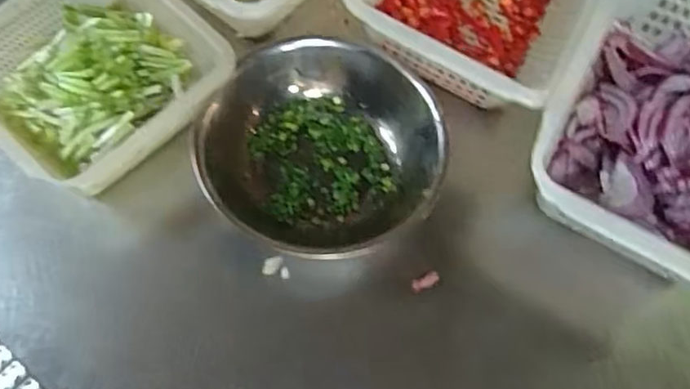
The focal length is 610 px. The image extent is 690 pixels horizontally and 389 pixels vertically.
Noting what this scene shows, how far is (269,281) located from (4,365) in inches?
37.48

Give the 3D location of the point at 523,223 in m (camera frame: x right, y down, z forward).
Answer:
(0.150, 0.024, 0.530)

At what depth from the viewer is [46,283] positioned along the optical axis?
446 mm

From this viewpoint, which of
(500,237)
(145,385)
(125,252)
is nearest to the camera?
(145,385)

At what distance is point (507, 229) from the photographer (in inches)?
21.21

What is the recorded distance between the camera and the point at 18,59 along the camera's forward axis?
48.5 cm

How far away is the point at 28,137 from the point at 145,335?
0.177m

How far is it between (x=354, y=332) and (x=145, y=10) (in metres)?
0.313

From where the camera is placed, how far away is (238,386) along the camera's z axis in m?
0.424

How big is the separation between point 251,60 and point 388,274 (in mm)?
204

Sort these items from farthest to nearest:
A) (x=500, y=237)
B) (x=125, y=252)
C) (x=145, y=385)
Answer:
1. (x=500, y=237)
2. (x=125, y=252)
3. (x=145, y=385)

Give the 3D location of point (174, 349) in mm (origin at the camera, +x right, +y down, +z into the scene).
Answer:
(-122, 111, 433)

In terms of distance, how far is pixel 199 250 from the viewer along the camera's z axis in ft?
1.546

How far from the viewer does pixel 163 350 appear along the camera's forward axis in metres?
0.432

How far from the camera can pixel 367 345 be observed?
0.444m

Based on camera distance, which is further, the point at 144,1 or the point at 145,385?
the point at 144,1

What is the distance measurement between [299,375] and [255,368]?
0.103ft

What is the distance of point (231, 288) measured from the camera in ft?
1.506

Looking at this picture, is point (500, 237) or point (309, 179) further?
point (500, 237)

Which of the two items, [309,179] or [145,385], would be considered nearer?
[145,385]

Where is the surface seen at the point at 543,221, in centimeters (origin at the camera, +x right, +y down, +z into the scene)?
(16.4, 2.2, 52.2)

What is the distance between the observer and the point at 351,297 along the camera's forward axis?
1.504 ft

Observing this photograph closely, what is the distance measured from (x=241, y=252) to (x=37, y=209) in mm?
164
